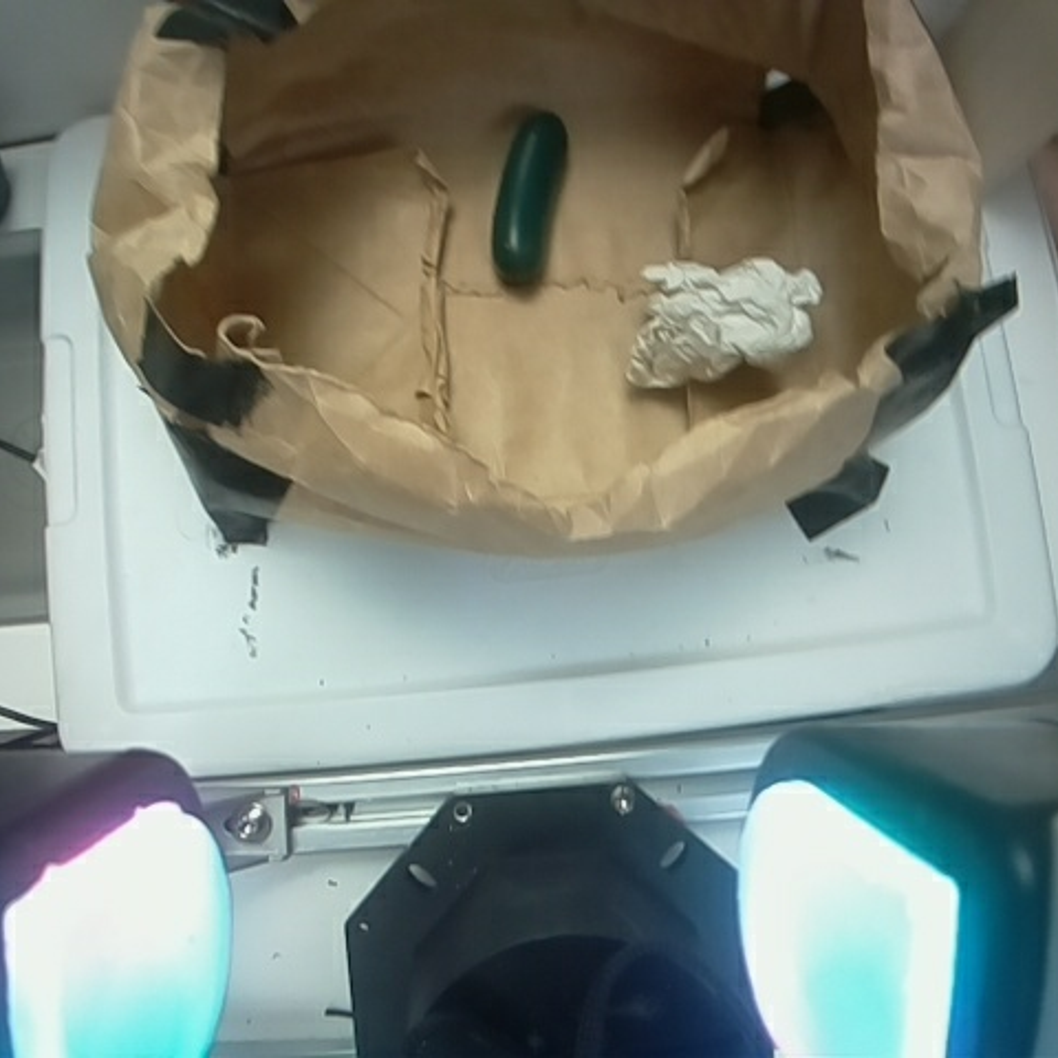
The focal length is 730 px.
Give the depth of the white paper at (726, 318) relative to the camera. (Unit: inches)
Around 9.6 inches

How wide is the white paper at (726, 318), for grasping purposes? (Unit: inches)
Around 1.4 inches

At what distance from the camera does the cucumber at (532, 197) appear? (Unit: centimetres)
Around 28.5 centimetres

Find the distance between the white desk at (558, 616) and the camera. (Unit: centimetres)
Around 28.1 centimetres

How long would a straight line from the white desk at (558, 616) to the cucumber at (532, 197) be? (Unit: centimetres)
Around 16.6 centimetres

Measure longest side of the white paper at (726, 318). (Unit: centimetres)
Around 5.6 centimetres

